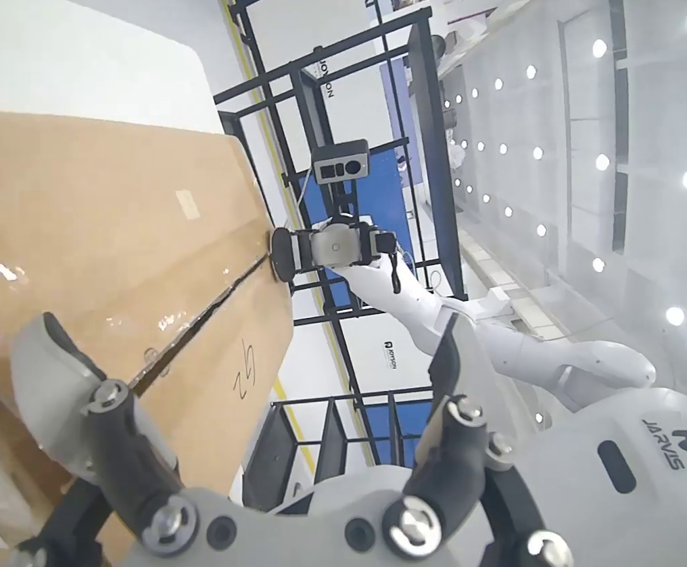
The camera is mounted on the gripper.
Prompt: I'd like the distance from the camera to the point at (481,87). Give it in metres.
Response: Looks like 5.034 m.

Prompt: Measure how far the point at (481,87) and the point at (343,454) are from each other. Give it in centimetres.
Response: Estimated: 535.3 cm.

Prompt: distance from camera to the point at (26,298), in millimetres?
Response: About 93 mm.

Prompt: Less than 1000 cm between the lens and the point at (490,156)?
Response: yes

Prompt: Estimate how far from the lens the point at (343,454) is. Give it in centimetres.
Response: Roughly 181.7 cm.

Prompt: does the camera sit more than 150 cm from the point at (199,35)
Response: yes

